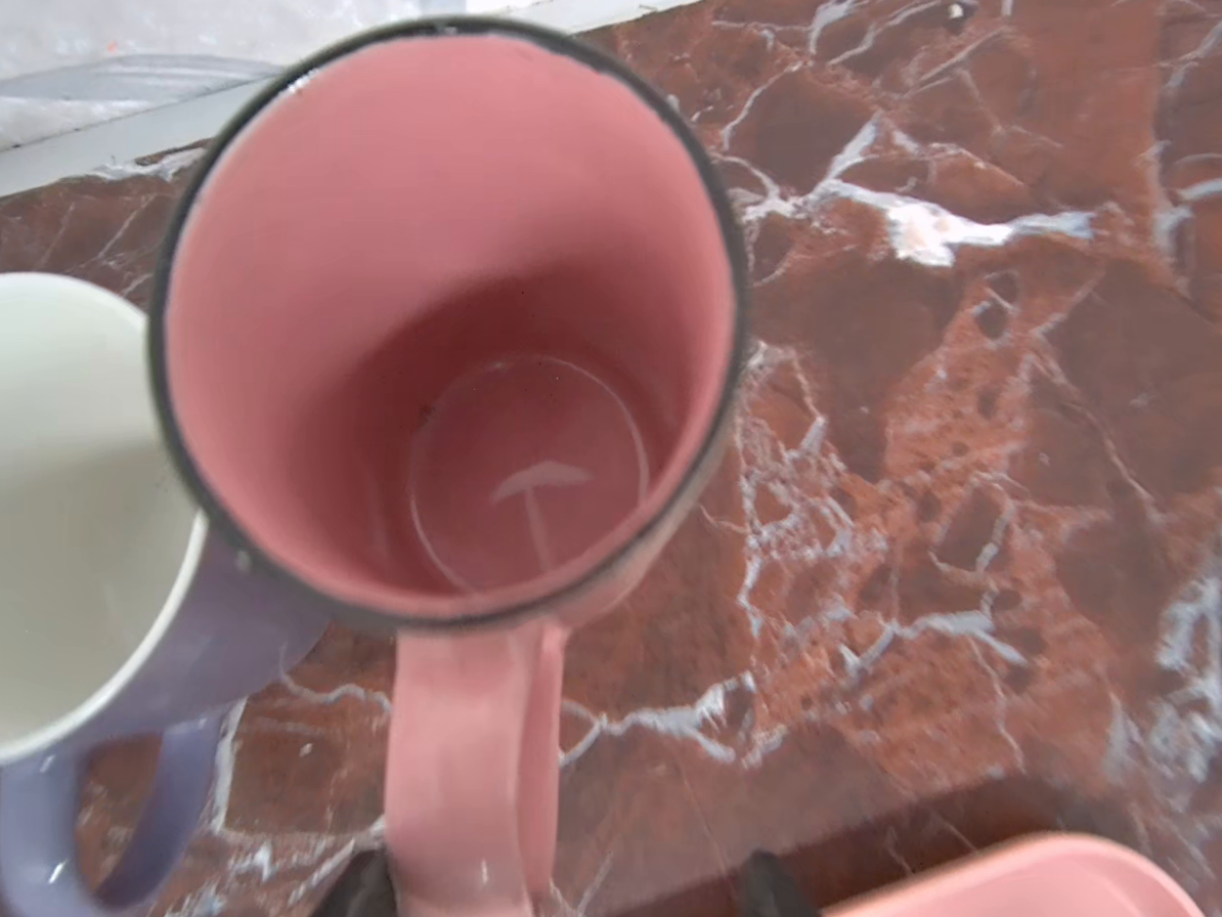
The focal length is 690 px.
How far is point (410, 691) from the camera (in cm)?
9.7
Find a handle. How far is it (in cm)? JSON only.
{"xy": [475, 695], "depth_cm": 9.6}
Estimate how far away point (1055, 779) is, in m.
0.192
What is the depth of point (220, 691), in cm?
16.0
